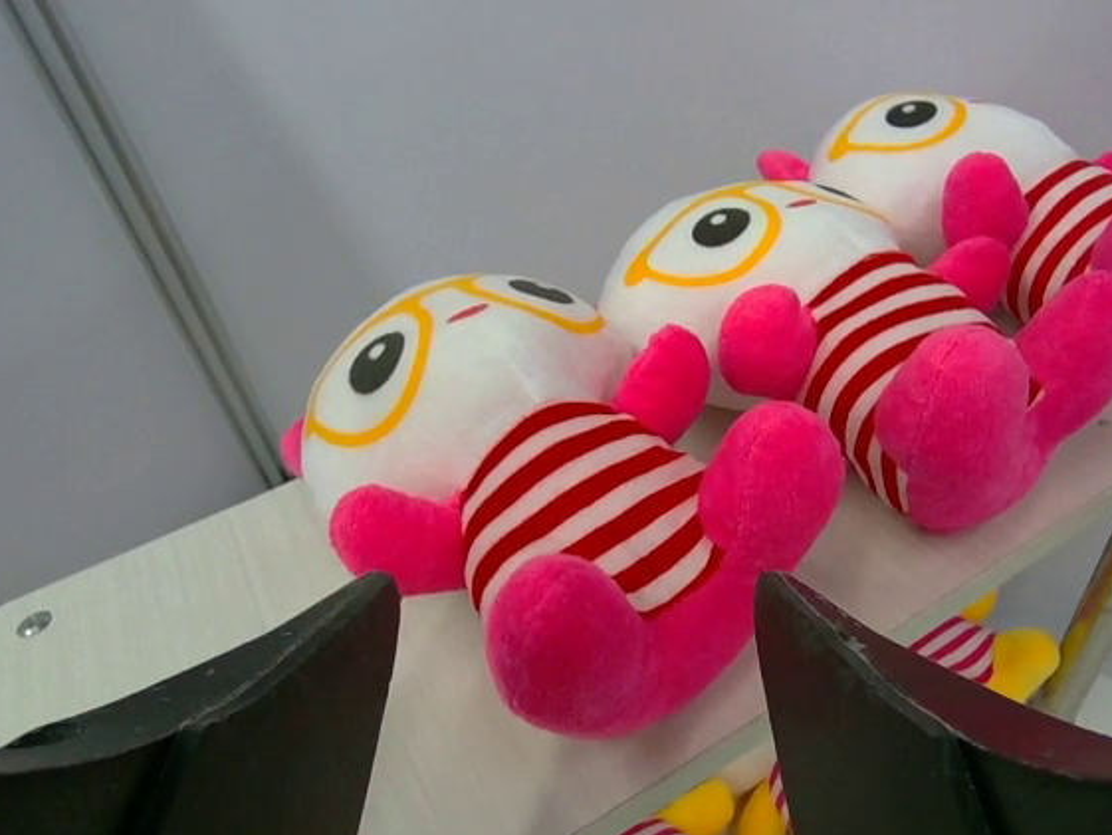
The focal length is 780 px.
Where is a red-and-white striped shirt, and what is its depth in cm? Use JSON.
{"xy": [579, 480], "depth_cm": 20.4}
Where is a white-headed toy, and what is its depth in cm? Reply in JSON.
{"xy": [799, 292], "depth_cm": 25.3}
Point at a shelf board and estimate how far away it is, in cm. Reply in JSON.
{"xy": [486, 804], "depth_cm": 21.3}
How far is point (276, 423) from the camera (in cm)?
85.9
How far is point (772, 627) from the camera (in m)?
0.14
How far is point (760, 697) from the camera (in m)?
0.23
